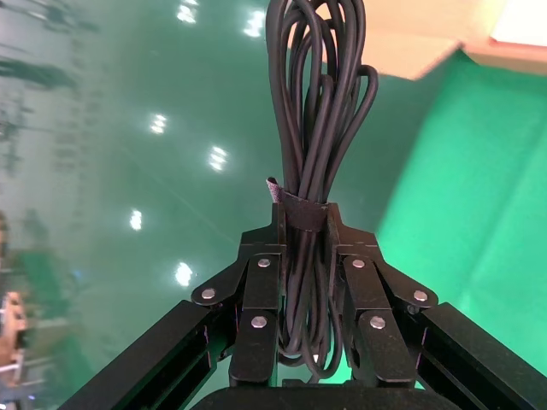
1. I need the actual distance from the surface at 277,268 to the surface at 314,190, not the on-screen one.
44 mm.
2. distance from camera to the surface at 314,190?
151 mm.
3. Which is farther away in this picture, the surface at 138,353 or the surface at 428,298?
The surface at 428,298.
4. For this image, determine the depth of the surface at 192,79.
699 mm.
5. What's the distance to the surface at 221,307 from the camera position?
107 mm.
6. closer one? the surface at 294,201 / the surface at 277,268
The surface at 277,268.
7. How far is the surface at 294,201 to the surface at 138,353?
85 mm.
